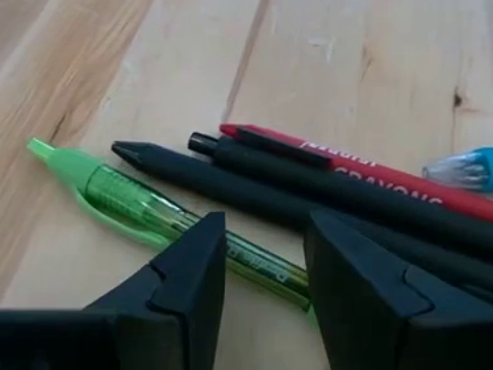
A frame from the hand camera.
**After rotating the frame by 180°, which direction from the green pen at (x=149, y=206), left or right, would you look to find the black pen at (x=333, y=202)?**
Left.

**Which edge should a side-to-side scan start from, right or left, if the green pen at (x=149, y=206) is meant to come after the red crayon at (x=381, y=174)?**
Right.

